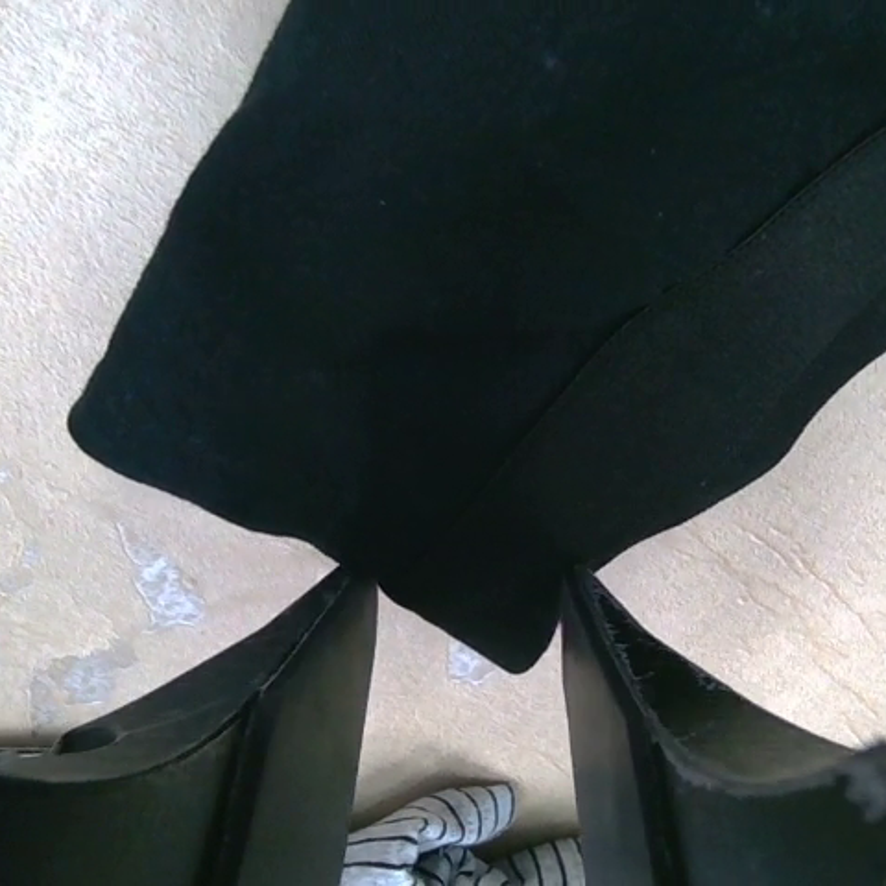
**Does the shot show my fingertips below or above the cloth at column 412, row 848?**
The fingertips appear above the cloth at column 412, row 848 in the shot.

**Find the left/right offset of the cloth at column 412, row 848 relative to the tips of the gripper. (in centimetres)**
About 1.5cm to the left, I think.

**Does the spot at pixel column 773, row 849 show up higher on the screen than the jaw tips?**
No.

